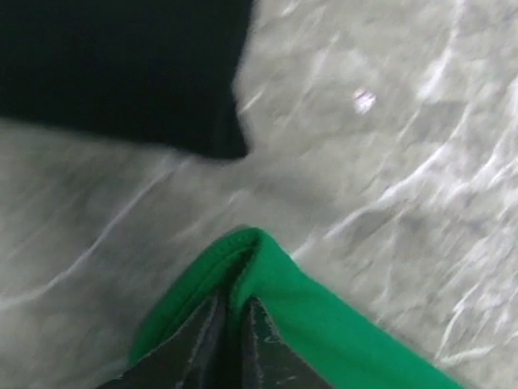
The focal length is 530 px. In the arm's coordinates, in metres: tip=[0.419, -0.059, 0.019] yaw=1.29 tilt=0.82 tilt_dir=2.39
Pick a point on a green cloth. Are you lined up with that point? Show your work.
Green cloth: at (357, 358)
Spot straight below the gripper: (225, 301)
Error right in the picture ≈ 0.044 m
Error up in the picture ≈ -0.023 m
Picture right, in the arm's axes = (cos(yaw), sin(yaw)) = (cos(1.29), sin(1.29)) = (0.277, 0.961)
Picture up, in the arm's axes = (-sin(yaw), cos(yaw)) = (-0.961, 0.277)
Move = error right * picture right + error up * picture up = 0.044 * (0.277, 0.961) + (-0.023) * (-0.961, 0.277) = (0.034, 0.036) m
Goal = tip + move = (0.419, -0.059) + (0.034, 0.036) = (0.453, -0.023) m
Distance to move = sqrt(0.034^2 + 0.036^2) = 0.050 m
Lined up (within 0.02 m)? 0.050 >= 0.02, so no
